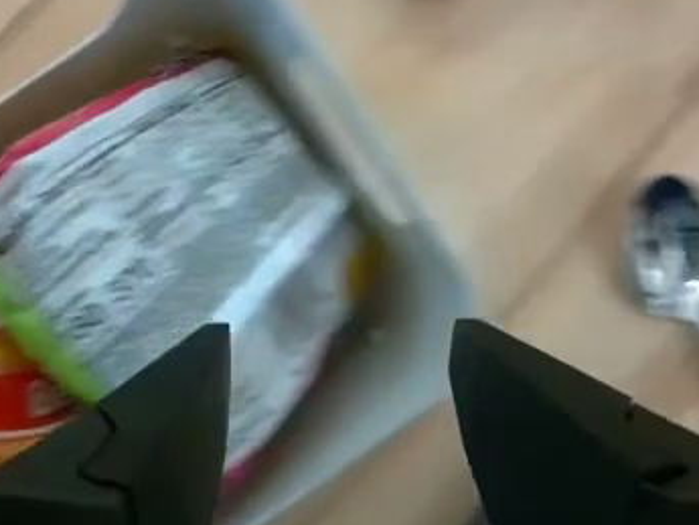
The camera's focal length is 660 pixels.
(1) What distance is there between the spot at <675, 187> and the spot at <88, 402>, in millimeters?
Solution: 232 mm
(2) More than 300 mm between the camera and the small white bin @ <410, 248>? True or false?
Solution: false
(3) I'd like to know the distance between the small white bin @ <410, 248> and the spot at <124, 138>. Report lengths in millimeters.
Solution: 85 mm
(4) Estimate depth: the spot at <45, 25>. Report lengths in millimeters.
Solution: 228 mm
(5) Guess how far the spot at <124, 138> is from the lens. Report lengths in millimeters.
Solution: 155 mm
